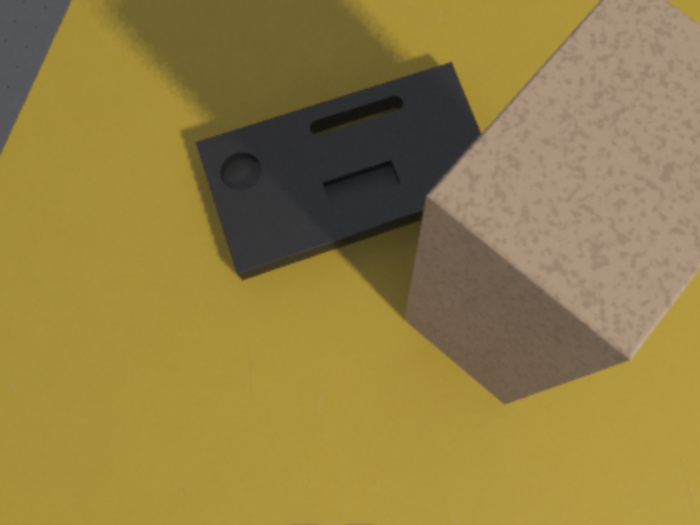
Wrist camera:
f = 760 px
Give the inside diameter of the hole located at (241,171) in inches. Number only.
0.8
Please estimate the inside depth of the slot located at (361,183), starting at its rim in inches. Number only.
0.3
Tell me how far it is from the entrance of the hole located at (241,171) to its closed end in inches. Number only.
0.3
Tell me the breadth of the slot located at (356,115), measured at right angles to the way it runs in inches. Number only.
0.3
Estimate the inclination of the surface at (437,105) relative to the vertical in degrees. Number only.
90
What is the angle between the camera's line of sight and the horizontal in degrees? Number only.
76
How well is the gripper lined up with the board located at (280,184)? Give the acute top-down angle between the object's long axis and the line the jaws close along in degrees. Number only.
20
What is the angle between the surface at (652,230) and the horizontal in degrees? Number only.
0
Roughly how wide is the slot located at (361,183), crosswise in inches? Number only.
0.6
